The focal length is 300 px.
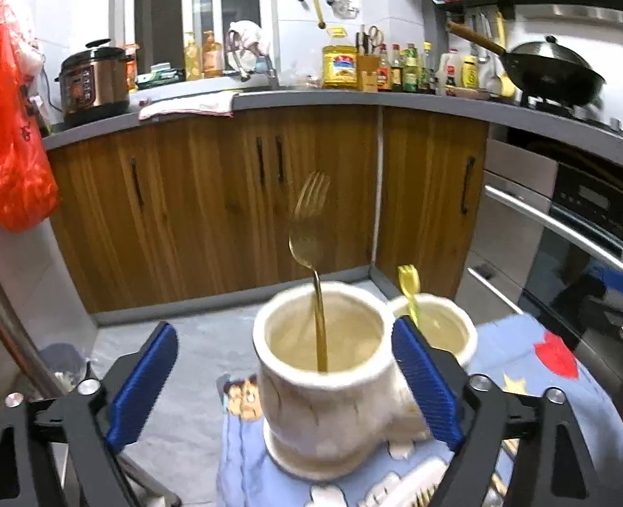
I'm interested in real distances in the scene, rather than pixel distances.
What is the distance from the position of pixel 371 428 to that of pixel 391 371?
4.2 centimetres

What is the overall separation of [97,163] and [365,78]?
118.5 centimetres

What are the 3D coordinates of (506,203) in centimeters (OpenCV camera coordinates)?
(40.7, -9.7, 52.2)

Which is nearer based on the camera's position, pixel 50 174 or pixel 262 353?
pixel 262 353

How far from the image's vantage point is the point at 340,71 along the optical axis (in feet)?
3.873

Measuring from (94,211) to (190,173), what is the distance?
35.6 centimetres

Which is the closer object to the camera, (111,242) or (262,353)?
(262,353)

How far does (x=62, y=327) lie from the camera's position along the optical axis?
726 mm

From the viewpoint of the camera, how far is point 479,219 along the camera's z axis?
2.161 feet

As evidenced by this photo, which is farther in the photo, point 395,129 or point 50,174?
point 395,129

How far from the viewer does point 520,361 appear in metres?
0.297

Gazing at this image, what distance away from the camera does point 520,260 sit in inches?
21.76

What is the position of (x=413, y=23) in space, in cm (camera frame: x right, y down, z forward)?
(53.3, -110.9, 109.2)

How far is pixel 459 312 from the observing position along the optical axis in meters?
0.226

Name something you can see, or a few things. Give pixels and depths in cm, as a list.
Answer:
- blue cartoon-print cloth (266,497): 18.8 cm

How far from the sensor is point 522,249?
1.775ft

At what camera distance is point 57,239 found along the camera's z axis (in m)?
0.774

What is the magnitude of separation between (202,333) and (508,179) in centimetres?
108.8
